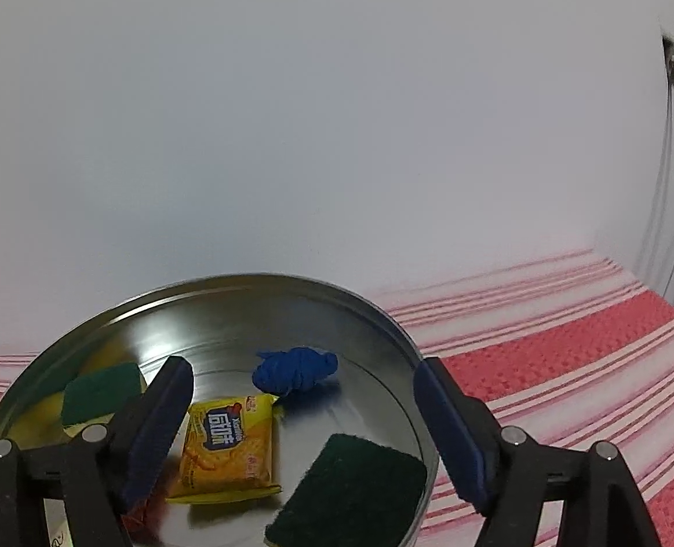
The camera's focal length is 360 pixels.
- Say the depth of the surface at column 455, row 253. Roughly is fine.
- Approximately 14 inches.
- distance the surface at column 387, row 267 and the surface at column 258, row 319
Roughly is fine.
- Approximately 5 inches.
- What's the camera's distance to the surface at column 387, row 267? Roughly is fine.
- Approximately 14 inches.
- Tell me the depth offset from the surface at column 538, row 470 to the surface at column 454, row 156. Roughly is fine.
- Approximately 10 inches.
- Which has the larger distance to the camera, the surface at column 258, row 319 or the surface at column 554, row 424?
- The surface at column 258, row 319.
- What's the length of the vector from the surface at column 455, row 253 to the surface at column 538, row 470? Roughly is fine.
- Approximately 12 inches.
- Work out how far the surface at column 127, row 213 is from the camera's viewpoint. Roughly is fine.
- Approximately 11 inches.
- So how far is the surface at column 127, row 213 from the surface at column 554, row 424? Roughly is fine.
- Approximately 15 inches.
